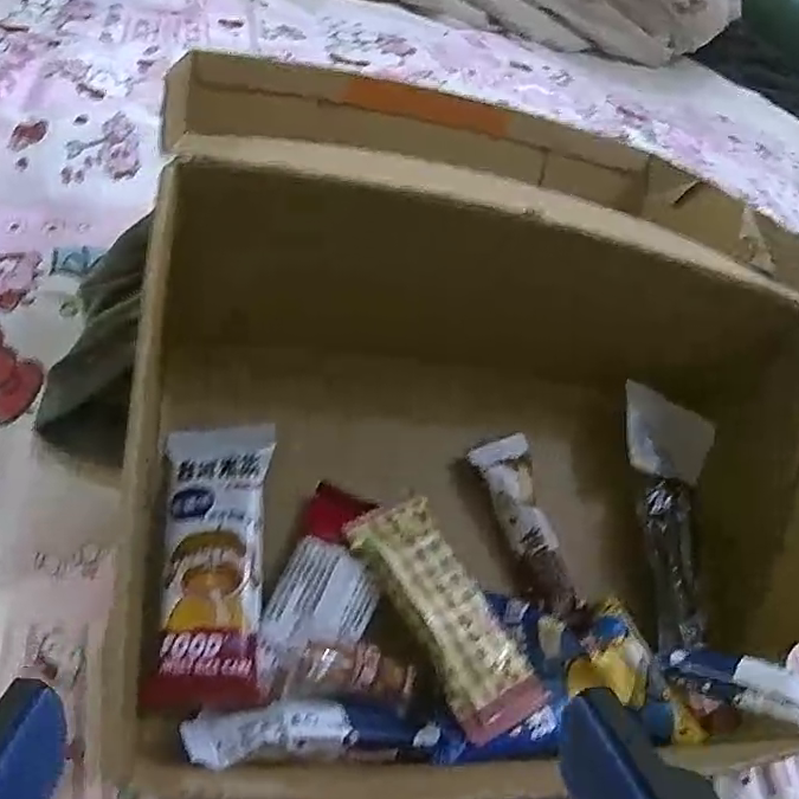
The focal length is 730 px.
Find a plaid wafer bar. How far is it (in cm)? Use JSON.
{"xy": [493, 688], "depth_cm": 24.7}
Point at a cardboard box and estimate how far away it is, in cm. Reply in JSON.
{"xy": [400, 276], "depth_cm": 26.0}
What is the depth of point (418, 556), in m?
0.264
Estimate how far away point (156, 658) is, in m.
0.240
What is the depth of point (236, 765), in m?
0.219
